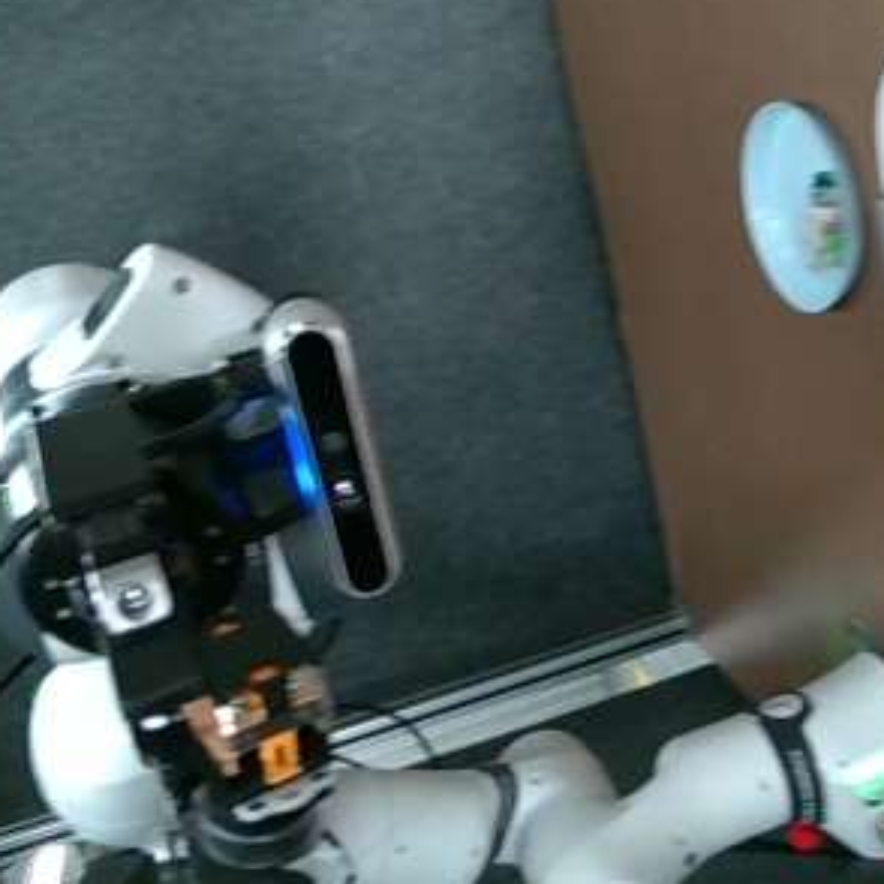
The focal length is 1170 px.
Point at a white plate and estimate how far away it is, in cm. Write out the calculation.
Location: (810, 242)
Endpoints: (790, 104), (813, 310)
Apparent size = √((813 - 790)² + (310 - 104)²) = 207 px
Actual size ≈ 17.9 cm
Depth = focal length · actual size / apparent size = 1170 · 17.9 / 207 = 101.2 cm
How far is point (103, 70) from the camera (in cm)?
149.5
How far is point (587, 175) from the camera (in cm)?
165.0
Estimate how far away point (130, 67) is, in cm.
150.1
